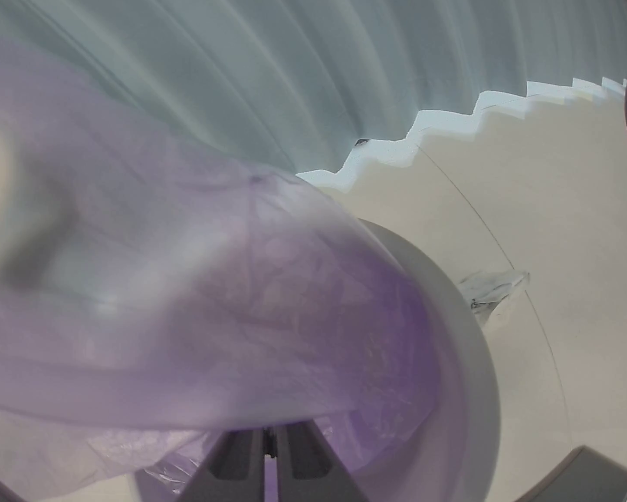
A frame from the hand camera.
i need the depth for point (x=351, y=194)
Report lengths in cm. Return JSON.

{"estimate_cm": 50.1}

Range to point (x=279, y=130)? Report lengths in cm. Return JSON.

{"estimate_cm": 54.0}

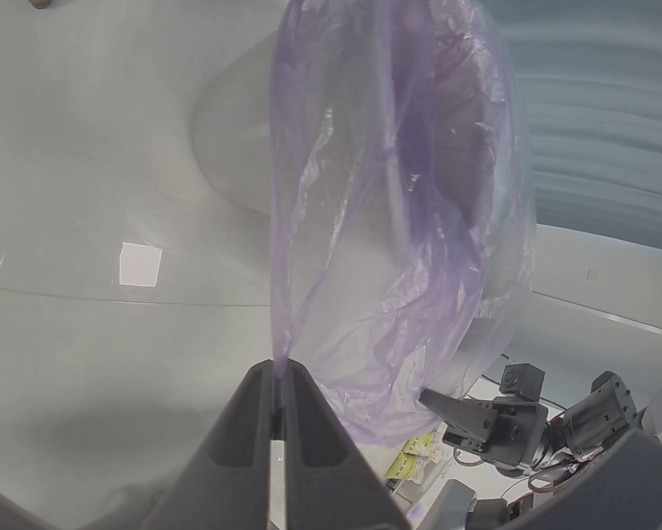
i need the depth for point (x=33, y=256)
Report lengths in cm. Return JSON.

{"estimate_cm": 14.4}

Range to point (x=43, y=227)? Report lengths in cm. Return JSON.

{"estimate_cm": 14.7}

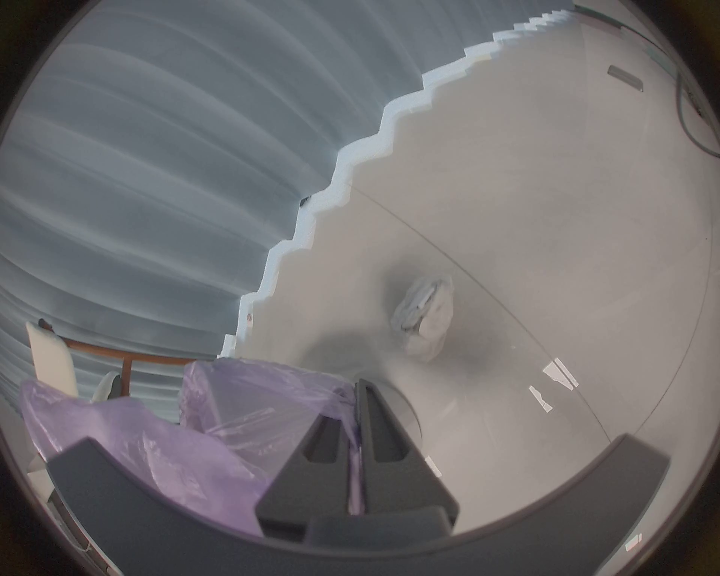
i need the depth for point (x=294, y=225)
Report lengths in cm. Return JSON.

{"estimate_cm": 54.4}

Range to point (x=520, y=371)? Report lengths in cm. Return JSON.

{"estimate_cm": 18.7}

